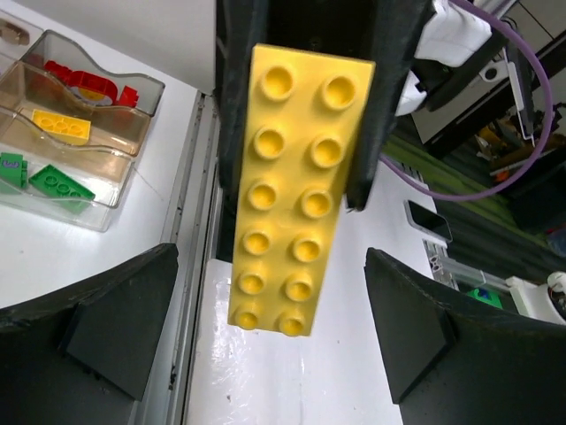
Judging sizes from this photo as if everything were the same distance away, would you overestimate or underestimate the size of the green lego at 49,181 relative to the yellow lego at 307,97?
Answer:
Underestimate.
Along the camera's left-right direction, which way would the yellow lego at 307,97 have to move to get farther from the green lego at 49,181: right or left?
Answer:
Right.
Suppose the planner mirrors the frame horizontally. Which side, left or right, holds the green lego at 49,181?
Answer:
Right.
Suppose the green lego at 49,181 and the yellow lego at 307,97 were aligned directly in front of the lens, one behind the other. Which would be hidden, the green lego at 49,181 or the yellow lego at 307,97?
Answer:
The green lego.
